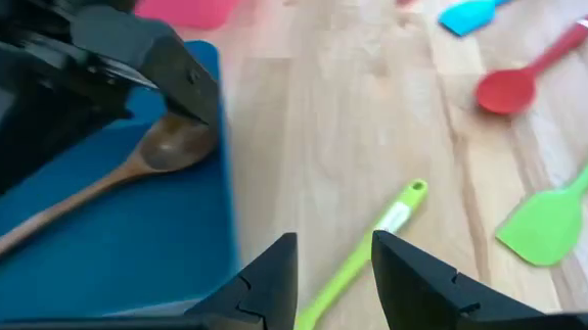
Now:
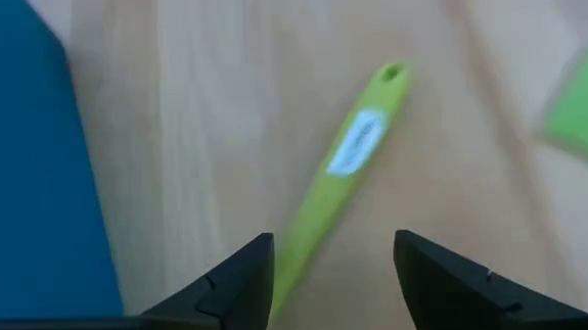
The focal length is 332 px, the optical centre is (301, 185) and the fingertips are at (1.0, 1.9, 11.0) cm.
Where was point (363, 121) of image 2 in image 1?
[398, 209]
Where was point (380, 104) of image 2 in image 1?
[408, 202]
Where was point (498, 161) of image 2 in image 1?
[469, 249]
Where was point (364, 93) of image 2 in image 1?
[401, 193]
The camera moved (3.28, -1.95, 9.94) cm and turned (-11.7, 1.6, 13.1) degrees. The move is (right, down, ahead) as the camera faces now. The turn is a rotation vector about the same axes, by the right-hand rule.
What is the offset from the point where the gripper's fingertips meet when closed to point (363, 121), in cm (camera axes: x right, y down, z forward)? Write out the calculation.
Same point in image 1: (398, 209)
Lens distortion: small
Without the rotation = (398, 209) rotated by (11.7, -1.6, -13.1) degrees = (384, 120)
Parallax in x = 384 - 363 = 21 px
Pixels from centre = 384 - 301 = 83 px
Depth = (focal length × move right - pixels from centre × move ahead) / parallax = (332 × 3.28 - 83 × 9.94) / 21 = (1088.96 - 825.02) / 21 = 263.94 / 21 = 12.6 cm
Right of the camera = (x - centre x) × depth / focal length = (363 - 301) × 12.6 / 332 = 2.4 cm
Down from the camera = (y - centre y) × depth / focal length = (121 - 185) × 12.6 / 332 = -2.4 cm
Offset = (right, down, depth) - fingertips = (2.4, -2.4, 12.6) - (1.0, 1.9, 11.0) = (1.4, -4.3, 1.6) cm
Would closing now pinch that exact spot? no
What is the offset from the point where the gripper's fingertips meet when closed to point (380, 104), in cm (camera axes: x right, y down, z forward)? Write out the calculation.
Same point in image 1: (408, 202)
Lens distortion: small
Without the rotation = (408, 202) rotated by (11.7, -1.6, -13.1) degrees = (393, 110)
Parallax in x = 393 - 380 = 13 px
Pixels from centre = 393 - 301 = 92 px
Depth = (focal length × move right - pixels from centre × move ahead) / parallax = (332 × 3.28 - 92 × 9.94) / 13 = (1088.96 - 914.48) / 13 = 174.48 / 13 = 13.4 cm
Right of the camera = (x - centre x) × depth / focal length = (380 - 301) × 13.4 / 332 = 3.2 cm
Down from the camera = (y - centre y) × depth / focal length = (104 - 185) × 13.4 / 332 = -3.3 cm
Offset = (right, down, depth) - fingertips = (3.2, -3.3, 13.4) - (1.0, 1.9, 11.0) = (2.2, -5.2, 2.4) cm
Would closing now pinch that exact spot? no
